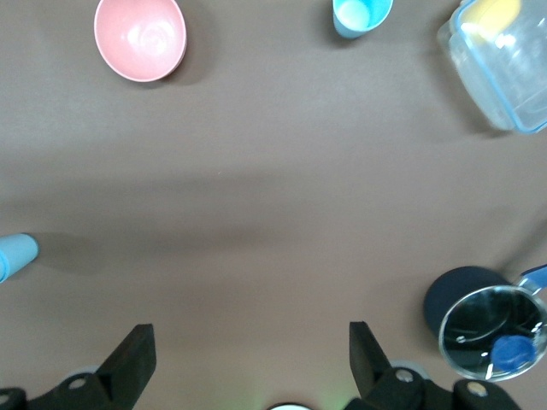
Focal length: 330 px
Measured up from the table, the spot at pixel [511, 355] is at 12.2 centimeters.
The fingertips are 41.1 centimeters off the table.
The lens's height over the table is 55.4 centimeters.
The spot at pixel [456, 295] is 6.9 centimeters above the table.
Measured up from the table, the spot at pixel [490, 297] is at 4.5 centimeters.
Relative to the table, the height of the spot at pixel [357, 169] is 0.0 centimeters.
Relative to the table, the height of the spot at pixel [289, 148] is 0.0 centimeters.
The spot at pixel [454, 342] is 6.1 centimeters above the table.
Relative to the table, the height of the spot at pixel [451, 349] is 6.8 centimeters.
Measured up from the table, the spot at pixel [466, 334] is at 4.4 centimeters.
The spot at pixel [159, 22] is 1.7 centimeters above the table.
